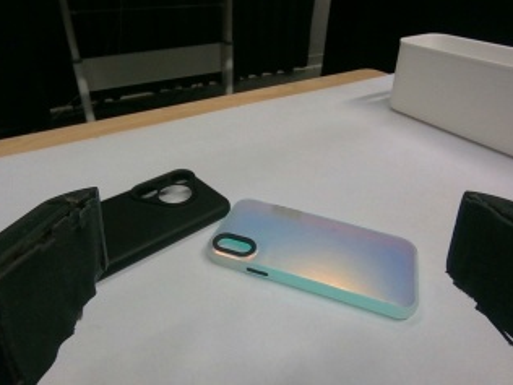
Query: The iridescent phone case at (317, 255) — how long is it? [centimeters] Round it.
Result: 14 cm
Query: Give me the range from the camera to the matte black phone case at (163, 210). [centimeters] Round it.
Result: 29 cm
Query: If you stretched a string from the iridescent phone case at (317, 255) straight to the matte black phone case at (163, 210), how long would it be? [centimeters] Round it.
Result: 13 cm
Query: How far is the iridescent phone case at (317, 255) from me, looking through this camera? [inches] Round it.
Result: 10 in
